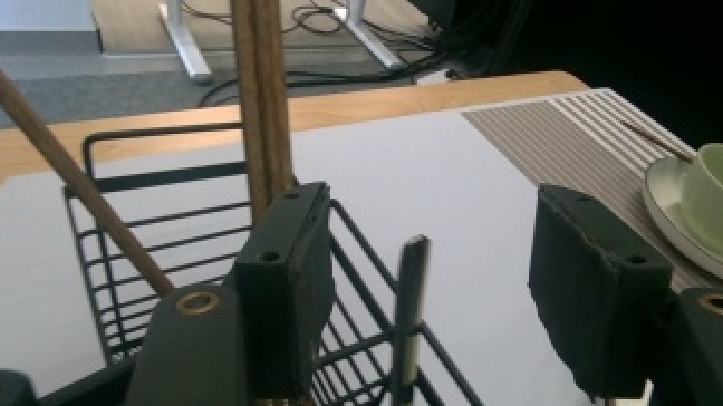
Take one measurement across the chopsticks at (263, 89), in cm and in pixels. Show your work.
True size ~ 1.9 cm
Edges: (240, 92), (286, 88)
Apparent size = sqrt((286 - 240)**2 + (92 - 88)**2) = 46 px
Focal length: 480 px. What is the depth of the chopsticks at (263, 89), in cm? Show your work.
Distance = focal length * true size / apparent size = 480 * 1.9 / 46 = 19.8 cm
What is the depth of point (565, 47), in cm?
167.4
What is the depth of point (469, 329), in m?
0.332
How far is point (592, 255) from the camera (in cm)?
8.2
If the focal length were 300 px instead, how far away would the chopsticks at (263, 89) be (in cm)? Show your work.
Distance = focal length * true size / apparent size = 300 * 1.9 / 46 = 12.4 cm
